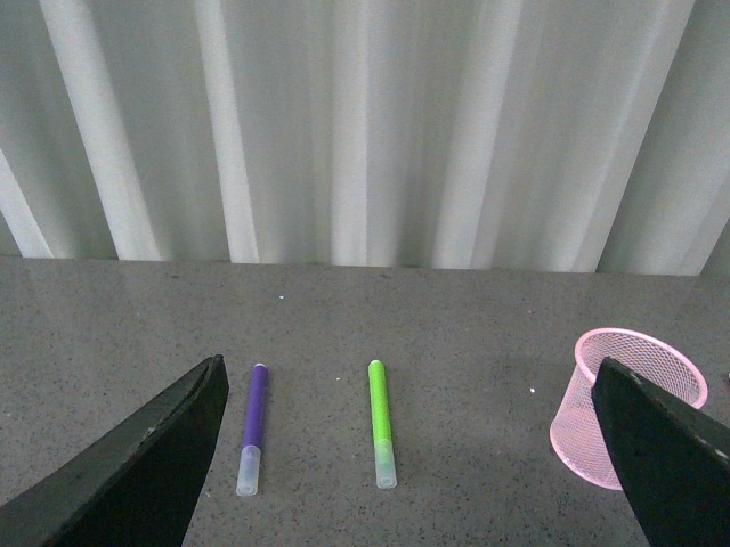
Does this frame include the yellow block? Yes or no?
No.

Locate a lime-green pen and estimate the distance from the camera (centimeters). It may not be in the frame, in which case answer "unknown".
(381,422), 40 cm

How far ahead of the fingertips is the purple pen near (252,426), measured along the gripper's pointing direction? A rough figure will do. It may not be in the frame, in which case answer "unknown".
Still 20 cm.

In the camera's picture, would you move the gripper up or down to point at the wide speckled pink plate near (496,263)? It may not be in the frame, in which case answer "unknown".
unknown

